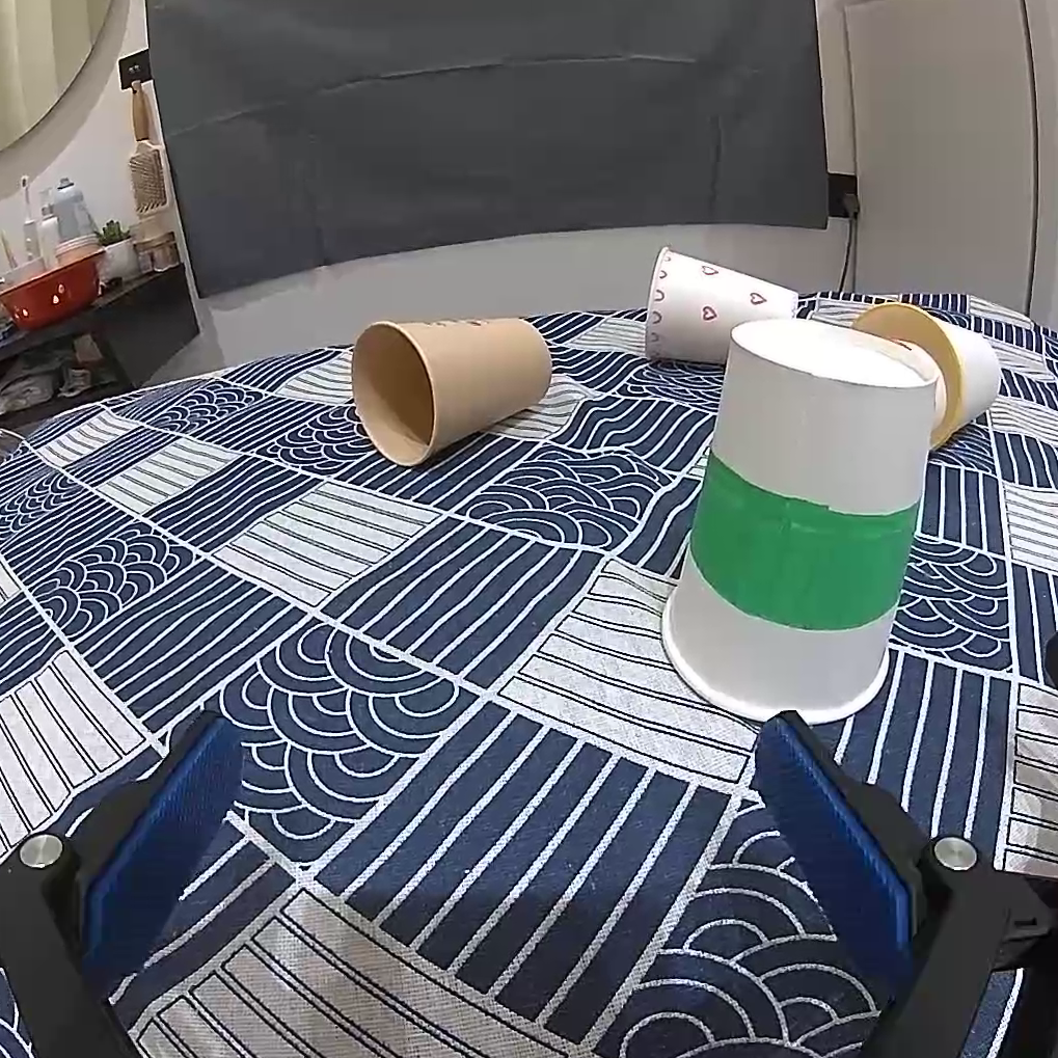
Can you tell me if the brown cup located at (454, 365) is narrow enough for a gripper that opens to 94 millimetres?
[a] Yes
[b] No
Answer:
a
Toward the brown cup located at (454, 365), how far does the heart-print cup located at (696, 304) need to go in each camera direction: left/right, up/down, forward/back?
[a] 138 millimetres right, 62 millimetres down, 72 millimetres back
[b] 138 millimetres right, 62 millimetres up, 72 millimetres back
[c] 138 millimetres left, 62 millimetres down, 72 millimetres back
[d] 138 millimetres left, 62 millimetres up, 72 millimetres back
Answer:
c
